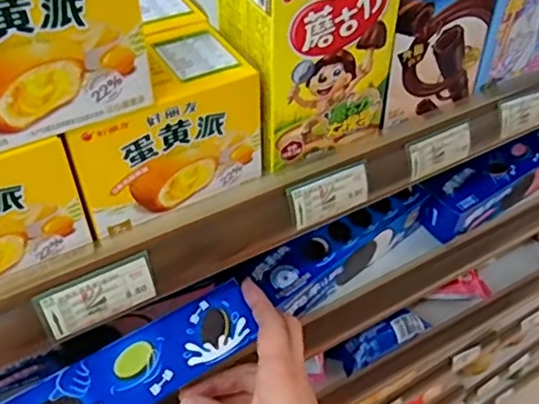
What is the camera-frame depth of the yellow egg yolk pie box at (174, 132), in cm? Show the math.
Opposite edges: (69, 160), (260, 84)
Real size parallel to the image plane ≈ 12.0 cm
Size in the image = √((260 − 69)² + (160 − 84)²) = 206 px
Focal length ≈ 590 px
Depth = focal length × real size / size in the image = 590 × 12.0 / 206 = 34.4 cm
